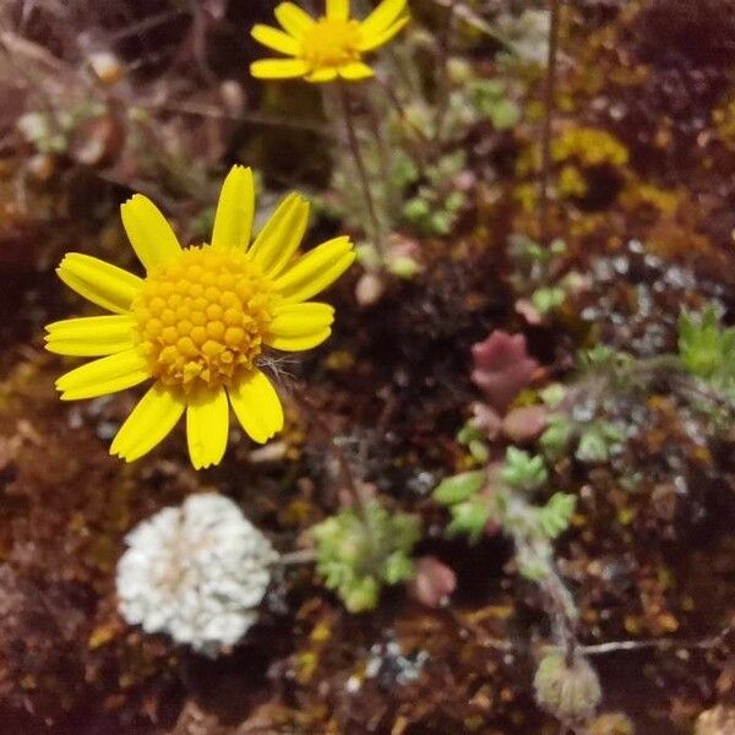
Q: Not the length, the width: how wide is the yellow daisy flower at pixel (199,321)?
A: 0.8 in
Q: What depth does the camera see the yellow daisy flower at pixel (199,321) at?
A: 3.9 in
